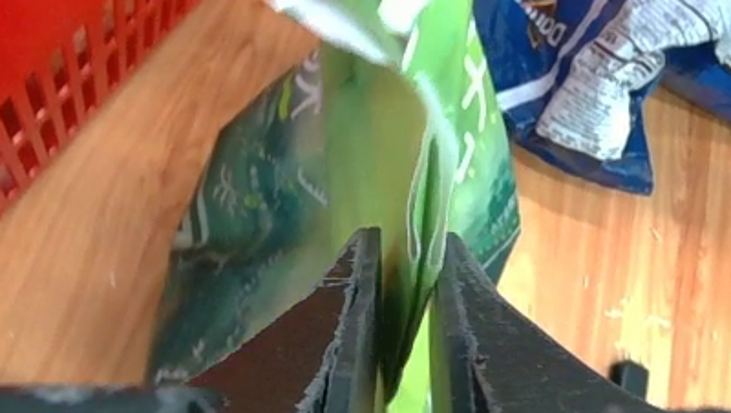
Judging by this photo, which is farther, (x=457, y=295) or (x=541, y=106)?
(x=541, y=106)

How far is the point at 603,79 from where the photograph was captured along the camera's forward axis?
407 millimetres

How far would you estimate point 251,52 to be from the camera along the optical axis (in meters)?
0.473

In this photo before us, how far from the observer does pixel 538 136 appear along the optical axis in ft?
1.438

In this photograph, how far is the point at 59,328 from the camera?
397 millimetres

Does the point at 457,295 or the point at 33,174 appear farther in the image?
the point at 33,174

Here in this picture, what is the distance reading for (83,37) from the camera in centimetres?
35.1

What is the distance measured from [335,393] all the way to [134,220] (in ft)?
1.188

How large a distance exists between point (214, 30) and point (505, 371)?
422 mm

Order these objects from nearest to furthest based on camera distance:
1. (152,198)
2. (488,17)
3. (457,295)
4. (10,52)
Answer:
(457,295), (10,52), (152,198), (488,17)

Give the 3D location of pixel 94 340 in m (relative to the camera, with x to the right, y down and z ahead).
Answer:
(-0.132, 0.065, 0.398)

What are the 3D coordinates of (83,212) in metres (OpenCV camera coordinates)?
(-0.146, 0.003, 0.419)

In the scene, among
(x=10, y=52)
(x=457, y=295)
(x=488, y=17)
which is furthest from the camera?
(x=488, y=17)

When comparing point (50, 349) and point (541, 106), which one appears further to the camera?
point (541, 106)

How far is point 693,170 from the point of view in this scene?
50.7cm

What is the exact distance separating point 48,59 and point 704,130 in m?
0.407

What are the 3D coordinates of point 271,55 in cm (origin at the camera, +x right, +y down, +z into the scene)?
(-5.6, -9.1, 47.5)

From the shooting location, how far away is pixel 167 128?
44.5 centimetres

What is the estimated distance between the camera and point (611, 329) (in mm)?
454

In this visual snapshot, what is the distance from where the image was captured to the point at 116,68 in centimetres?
40.8

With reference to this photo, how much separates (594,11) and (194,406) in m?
0.444

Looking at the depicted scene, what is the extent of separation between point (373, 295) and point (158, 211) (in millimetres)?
330

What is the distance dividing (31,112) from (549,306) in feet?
0.943
